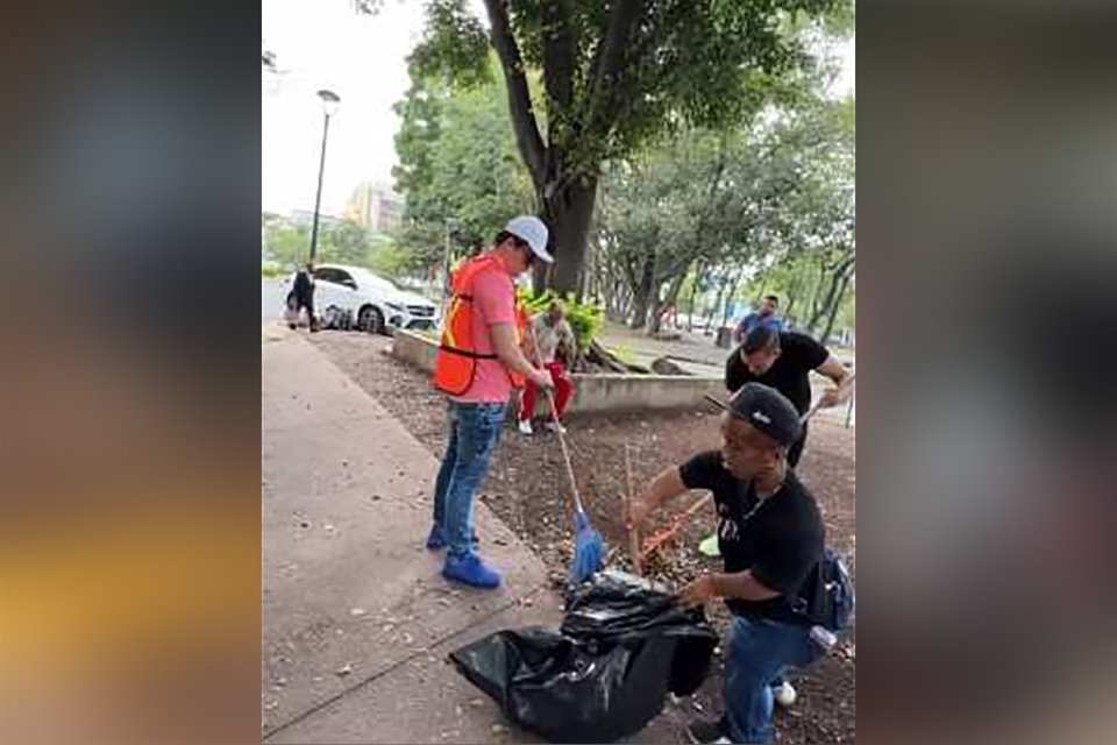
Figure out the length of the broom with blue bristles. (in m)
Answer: 1.19 m
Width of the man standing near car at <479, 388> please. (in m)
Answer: 0.55 m
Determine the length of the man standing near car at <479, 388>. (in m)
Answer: 1.66 m
